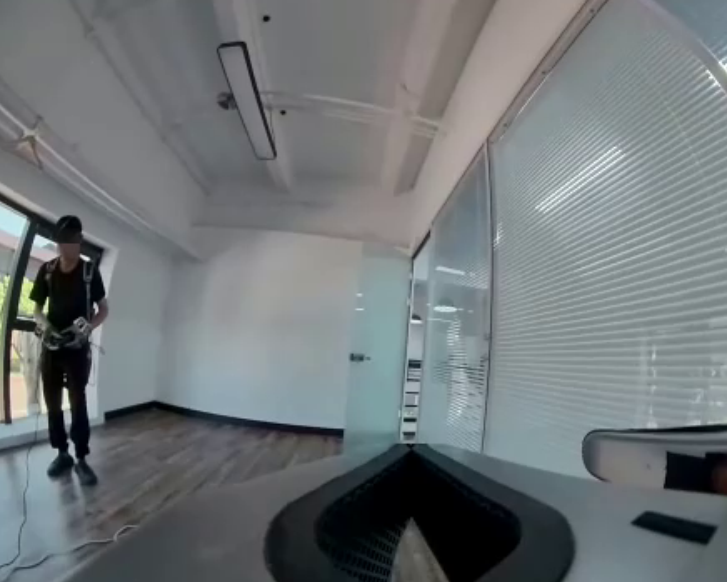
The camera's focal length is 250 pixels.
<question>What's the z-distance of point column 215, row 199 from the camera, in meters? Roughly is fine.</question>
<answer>3.5 m.</answer>
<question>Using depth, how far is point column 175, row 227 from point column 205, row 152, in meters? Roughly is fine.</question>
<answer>1.0 m.</answer>
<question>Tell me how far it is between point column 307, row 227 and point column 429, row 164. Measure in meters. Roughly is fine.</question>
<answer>1.7 m.</answer>
